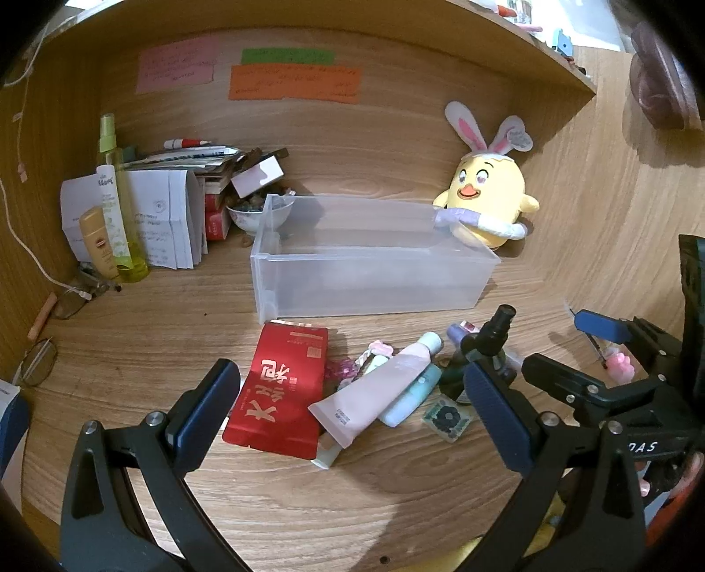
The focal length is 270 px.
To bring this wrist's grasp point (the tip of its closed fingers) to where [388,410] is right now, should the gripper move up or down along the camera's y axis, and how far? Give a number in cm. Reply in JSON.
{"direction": "down", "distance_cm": 5.8}

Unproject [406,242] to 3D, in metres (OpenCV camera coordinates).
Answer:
(0.087, -0.066, 0.420)

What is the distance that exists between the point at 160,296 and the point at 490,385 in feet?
1.08

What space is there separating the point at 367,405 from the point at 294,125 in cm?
41.5

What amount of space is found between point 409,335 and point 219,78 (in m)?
0.46

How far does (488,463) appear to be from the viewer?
156 mm

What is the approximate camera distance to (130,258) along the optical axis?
0.26m

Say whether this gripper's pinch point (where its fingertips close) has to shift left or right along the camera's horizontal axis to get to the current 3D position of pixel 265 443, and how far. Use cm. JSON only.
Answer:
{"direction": "left", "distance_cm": 4.8}

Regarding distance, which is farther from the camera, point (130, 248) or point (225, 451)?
point (130, 248)

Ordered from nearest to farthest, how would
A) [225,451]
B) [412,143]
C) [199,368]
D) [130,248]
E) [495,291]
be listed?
[225,451] → [199,368] → [130,248] → [495,291] → [412,143]

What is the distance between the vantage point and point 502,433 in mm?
67

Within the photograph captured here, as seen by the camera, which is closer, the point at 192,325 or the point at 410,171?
the point at 192,325

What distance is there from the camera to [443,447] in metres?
0.17

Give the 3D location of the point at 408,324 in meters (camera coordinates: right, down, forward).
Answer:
(0.060, 0.043, 0.281)

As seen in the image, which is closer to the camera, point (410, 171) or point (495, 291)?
point (495, 291)

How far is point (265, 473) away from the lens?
0.14 metres

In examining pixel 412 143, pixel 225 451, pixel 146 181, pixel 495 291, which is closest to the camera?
pixel 225 451

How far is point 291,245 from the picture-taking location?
0.38 metres

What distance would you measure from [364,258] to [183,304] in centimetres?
20.6

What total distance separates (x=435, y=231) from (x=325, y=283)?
0.785 feet

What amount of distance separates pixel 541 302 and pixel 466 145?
0.33 metres

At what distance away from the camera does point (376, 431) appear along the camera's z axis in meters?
0.18

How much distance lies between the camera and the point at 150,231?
0.27 meters

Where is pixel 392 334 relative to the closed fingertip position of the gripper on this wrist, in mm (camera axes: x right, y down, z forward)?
(41, 16, 137)

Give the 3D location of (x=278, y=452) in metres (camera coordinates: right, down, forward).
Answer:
(-0.040, 0.092, 0.122)

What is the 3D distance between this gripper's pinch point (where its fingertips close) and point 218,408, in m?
0.07

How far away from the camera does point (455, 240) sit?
1.163 ft
